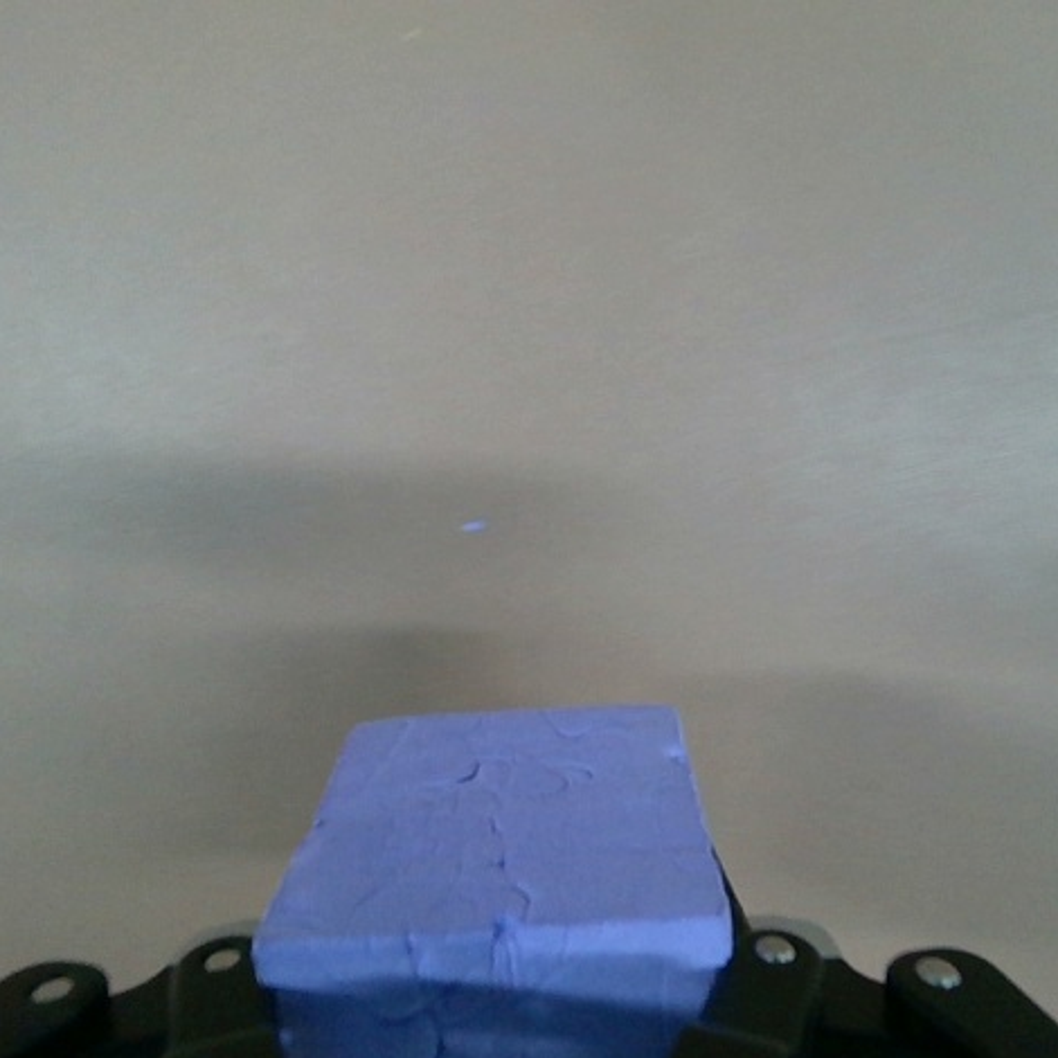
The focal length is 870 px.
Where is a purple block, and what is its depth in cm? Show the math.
Pixel: (498, 906)
Opposite edges: (278, 892), (723, 892)
Span in pixels = 723 − 278 = 445 px
True span ≈ 5.6 cm
Depth = focal length × true span ÷ span in pixels = 870 × 5.6 ÷ 445 = 10.9 cm
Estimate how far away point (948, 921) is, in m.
0.27
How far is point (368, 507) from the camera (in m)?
0.27
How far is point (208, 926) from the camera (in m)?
0.28
